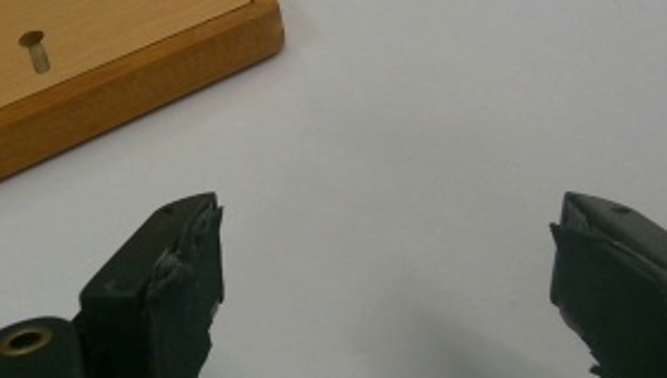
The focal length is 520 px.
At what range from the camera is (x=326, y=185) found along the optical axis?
0.547 feet

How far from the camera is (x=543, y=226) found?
0.493ft

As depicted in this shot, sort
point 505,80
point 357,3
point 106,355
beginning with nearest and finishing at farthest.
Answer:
point 106,355, point 505,80, point 357,3

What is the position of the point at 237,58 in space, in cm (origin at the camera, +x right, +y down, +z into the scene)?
(-3.6, -4.9, 19.6)

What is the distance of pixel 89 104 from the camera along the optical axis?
0.178 m

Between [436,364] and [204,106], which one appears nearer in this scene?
[436,364]

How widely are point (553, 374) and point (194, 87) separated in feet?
0.497

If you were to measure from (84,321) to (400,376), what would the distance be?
0.085m

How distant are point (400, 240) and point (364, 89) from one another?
64 millimetres

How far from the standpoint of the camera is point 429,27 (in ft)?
0.679

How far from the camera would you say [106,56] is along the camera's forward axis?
0.598 feet

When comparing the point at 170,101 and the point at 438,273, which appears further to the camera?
the point at 170,101

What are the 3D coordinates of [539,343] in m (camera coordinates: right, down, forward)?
(0.053, 0.039, 0.131)

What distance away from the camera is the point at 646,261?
0.237ft

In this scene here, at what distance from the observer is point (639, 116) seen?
0.170 meters

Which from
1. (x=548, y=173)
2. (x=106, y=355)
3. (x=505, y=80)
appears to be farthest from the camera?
(x=505, y=80)

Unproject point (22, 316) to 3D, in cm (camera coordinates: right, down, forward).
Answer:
(-9.1, 3.7, 15.2)

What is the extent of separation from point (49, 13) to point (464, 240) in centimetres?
17.6

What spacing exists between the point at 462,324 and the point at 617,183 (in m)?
0.068

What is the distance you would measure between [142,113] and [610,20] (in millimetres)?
182

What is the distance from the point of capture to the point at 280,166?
17.4cm

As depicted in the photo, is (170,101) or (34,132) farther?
(170,101)

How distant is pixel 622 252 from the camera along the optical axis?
0.076 m
